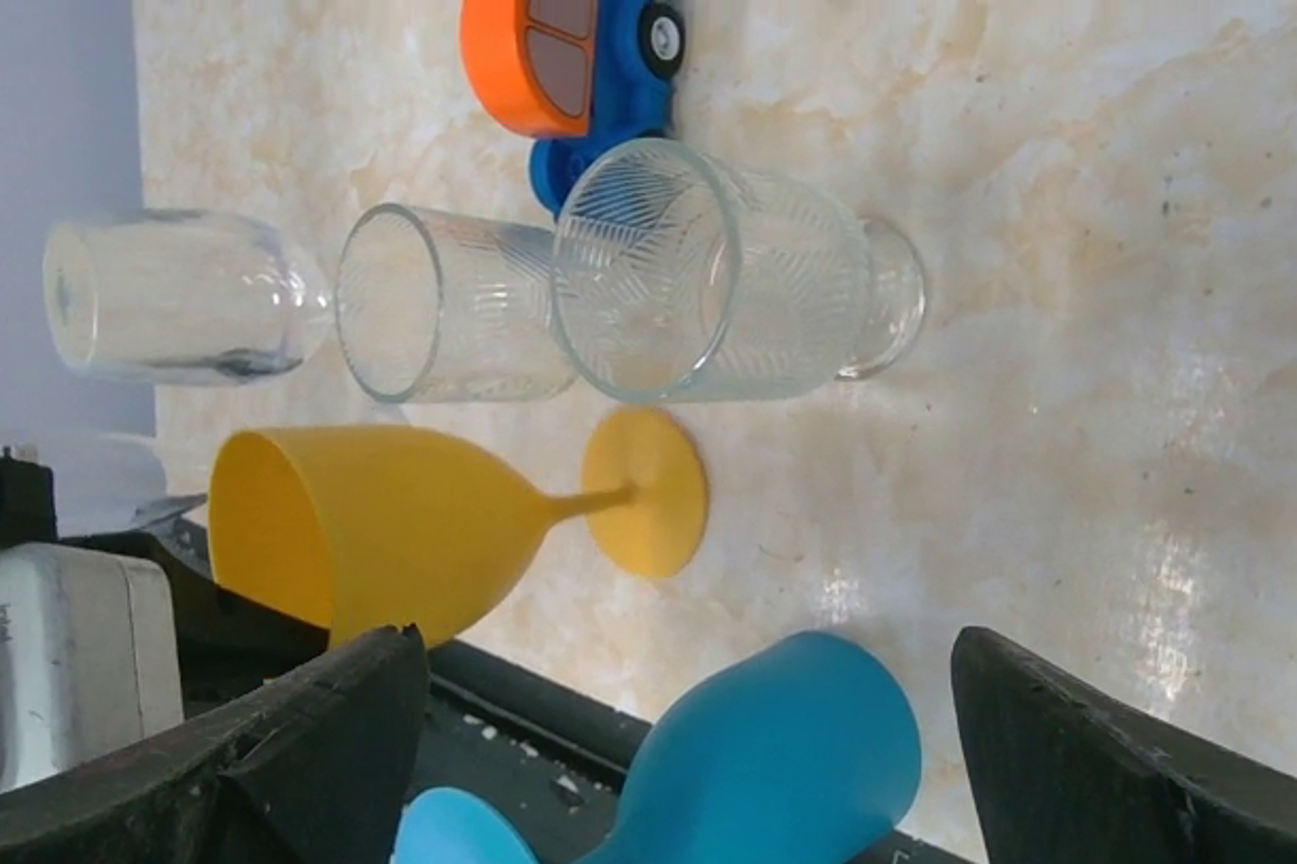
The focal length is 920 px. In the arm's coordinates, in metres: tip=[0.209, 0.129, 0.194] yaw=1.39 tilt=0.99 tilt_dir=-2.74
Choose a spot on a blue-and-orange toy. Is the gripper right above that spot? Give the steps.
Blue-and-orange toy: at (569, 62)
Where the gripper would land: (1062, 541)
Gap right in the picture ~ -0.165 m
Gap up in the picture ~ 0.168 m
Picture right, in the arm's axes = (cos(yaw), sin(yaw)) = (cos(1.39), sin(1.39)) = (0.180, 0.984)
Picture up, in the arm's axes = (-sin(yaw), cos(yaw)) = (-0.984, 0.180)
Move = gap right * picture right + gap up * picture up = -0.165 * (0.180, 0.984) + 0.168 * (-0.984, 0.180) = (-0.195, -0.132) m
Target = tip + move = (0.209, 0.129) + (-0.195, -0.132) = (0.014, -0.003) m
Length of the move = sqrt((-0.195)**2 + (-0.132)**2) = 0.235 m
Lined up (within 0.02 m)? 0.235 >= 0.02, so no
